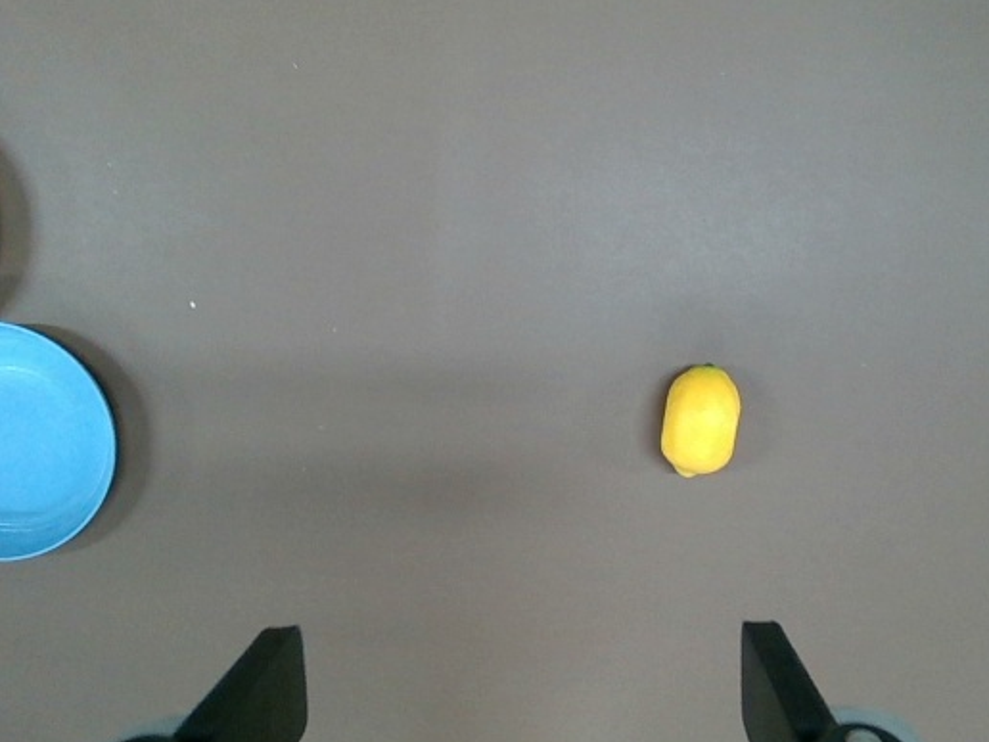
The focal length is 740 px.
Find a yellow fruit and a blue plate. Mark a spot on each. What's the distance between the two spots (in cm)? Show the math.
Yellow fruit: pixel (702, 403), depth ≈ 56.9 cm
Blue plate: pixel (33, 417), depth ≈ 60.7 cm
Gap across the image ≈ 54.5 cm
Depth gap = 60.7 − 56.9 = 3.8 cm
Straight-line distance = √(gap across the image² + depth gap²) = √(54.5² + 3.8²) = 54.6 cm
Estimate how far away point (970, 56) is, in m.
0.592
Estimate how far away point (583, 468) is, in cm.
62.9
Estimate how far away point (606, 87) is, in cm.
59.2
